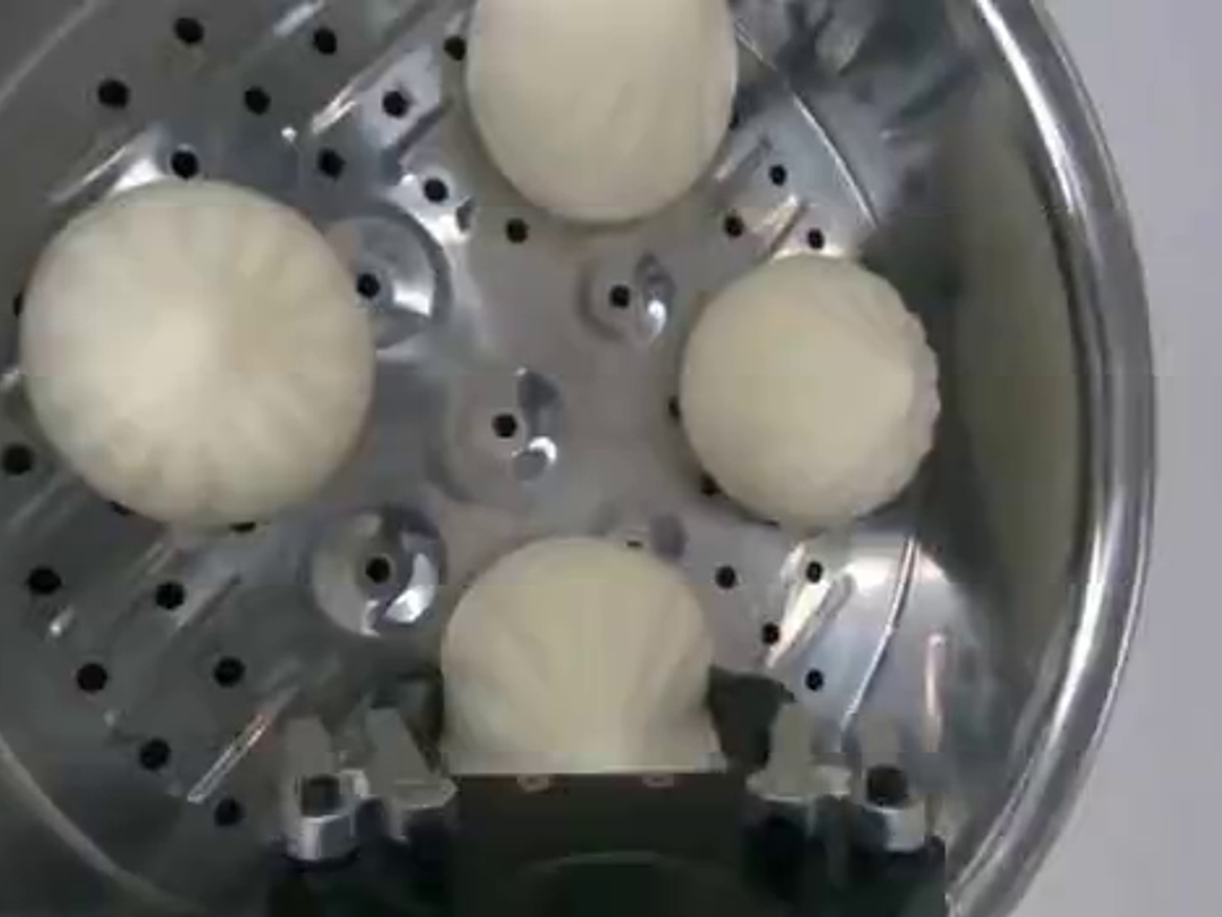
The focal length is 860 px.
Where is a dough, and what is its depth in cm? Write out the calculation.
Pixel: (199, 356)
Edge pixels: (22, 353), (372, 353)
Size in the image = 372 - 22 = 350 px
Real size ≈ 7.0 cm
Distance = focal length · real size / size in the image = 860 · 7.0 / 350 = 17.2 cm
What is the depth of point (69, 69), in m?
0.198
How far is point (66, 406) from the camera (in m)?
0.168
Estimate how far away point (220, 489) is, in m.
0.176
